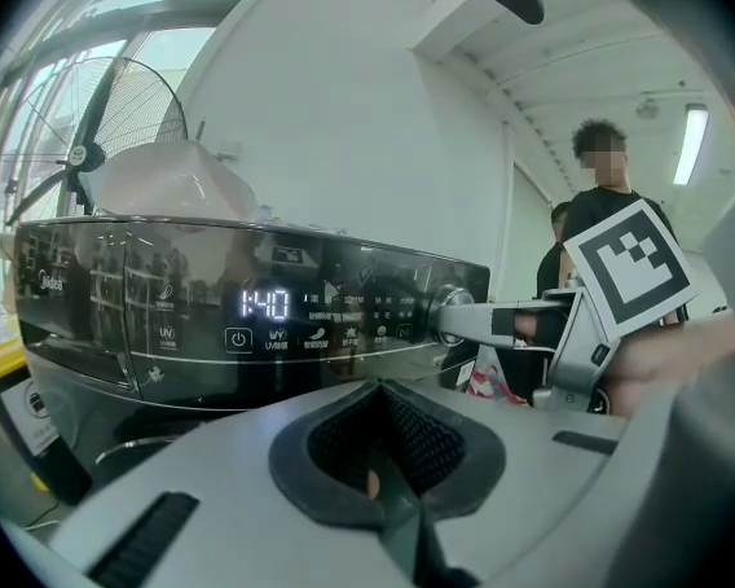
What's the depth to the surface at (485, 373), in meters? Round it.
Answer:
I'd say 0.99 meters.
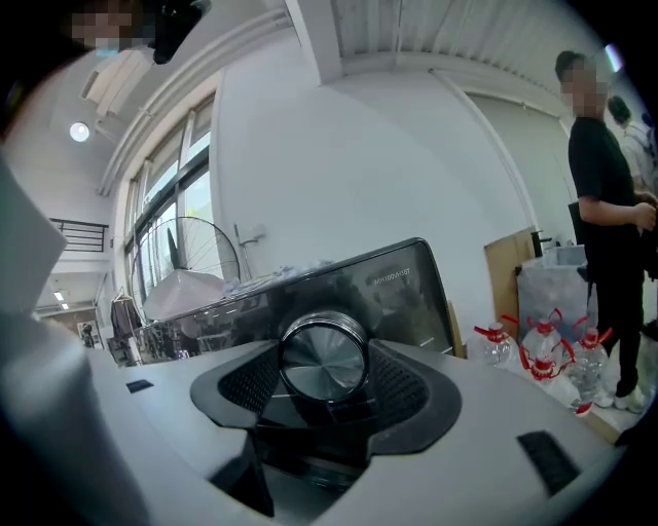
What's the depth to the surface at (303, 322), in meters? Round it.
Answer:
I'd say 0.11 meters.
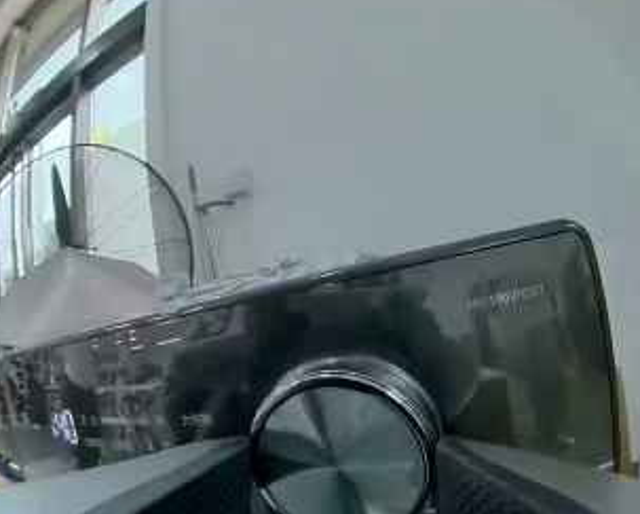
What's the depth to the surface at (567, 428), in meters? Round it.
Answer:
I'd say 0.09 meters.
